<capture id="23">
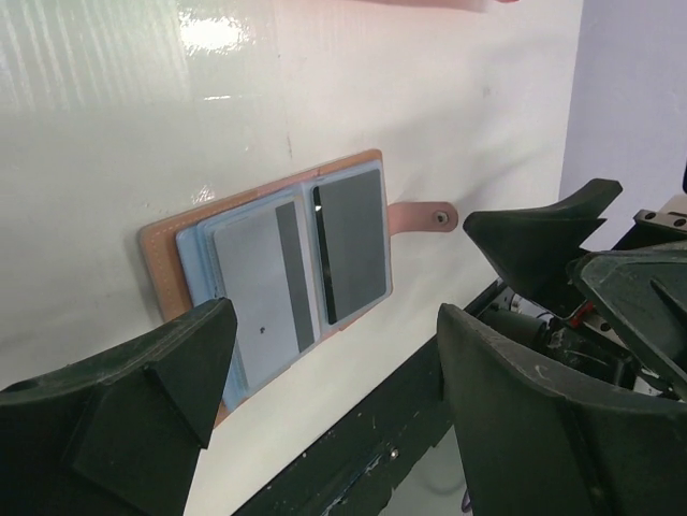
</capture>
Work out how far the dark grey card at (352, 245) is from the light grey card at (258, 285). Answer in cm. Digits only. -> 7.2
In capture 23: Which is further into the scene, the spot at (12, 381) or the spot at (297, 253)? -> spot at (297, 253)
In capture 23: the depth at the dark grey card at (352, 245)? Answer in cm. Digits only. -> 25.3
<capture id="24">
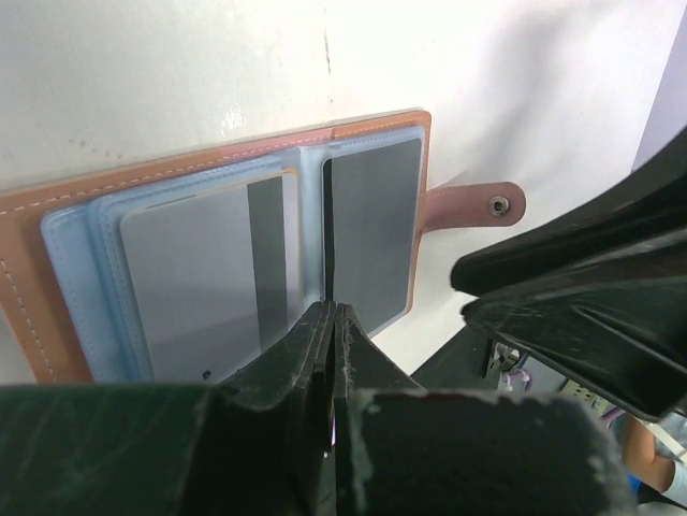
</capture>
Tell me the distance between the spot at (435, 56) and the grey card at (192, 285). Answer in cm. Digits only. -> 13.2
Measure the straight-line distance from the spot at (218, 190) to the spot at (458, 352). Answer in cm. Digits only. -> 24.8
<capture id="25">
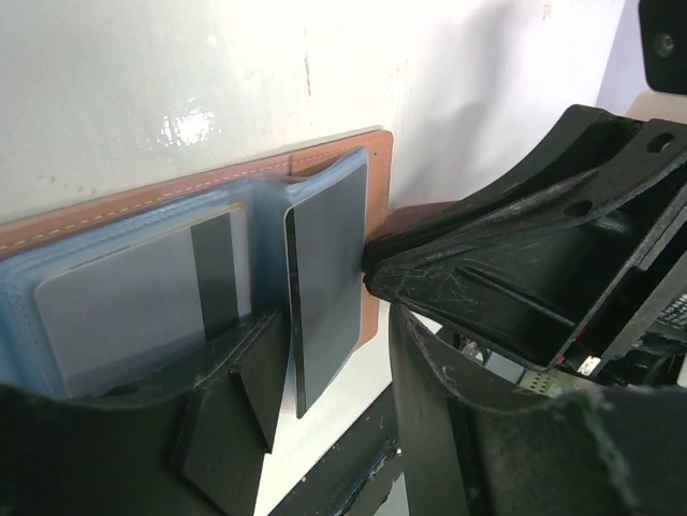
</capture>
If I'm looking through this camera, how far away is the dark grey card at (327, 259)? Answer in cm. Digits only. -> 15.3
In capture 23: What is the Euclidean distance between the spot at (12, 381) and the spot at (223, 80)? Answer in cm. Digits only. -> 13.6
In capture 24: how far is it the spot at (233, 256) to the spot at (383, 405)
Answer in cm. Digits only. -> 9.9
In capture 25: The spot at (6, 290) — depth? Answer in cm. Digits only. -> 8.1
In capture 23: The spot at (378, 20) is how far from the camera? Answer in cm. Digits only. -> 24.0
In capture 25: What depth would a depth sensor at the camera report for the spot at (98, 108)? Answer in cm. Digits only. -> 8.6
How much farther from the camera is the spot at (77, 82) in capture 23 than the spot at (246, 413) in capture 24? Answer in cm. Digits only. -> 9.5
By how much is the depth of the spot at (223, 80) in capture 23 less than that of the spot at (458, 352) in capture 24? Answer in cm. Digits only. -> 13.9
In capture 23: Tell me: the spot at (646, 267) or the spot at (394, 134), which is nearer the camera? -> spot at (646, 267)
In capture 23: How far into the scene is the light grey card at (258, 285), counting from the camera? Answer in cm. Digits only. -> 20.1
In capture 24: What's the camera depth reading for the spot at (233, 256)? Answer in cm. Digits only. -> 12.4
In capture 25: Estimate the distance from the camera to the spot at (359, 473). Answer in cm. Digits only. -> 27.7
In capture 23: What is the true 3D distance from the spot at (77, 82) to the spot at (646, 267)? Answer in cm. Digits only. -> 22.9
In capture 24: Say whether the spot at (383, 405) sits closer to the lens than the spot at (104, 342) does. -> yes
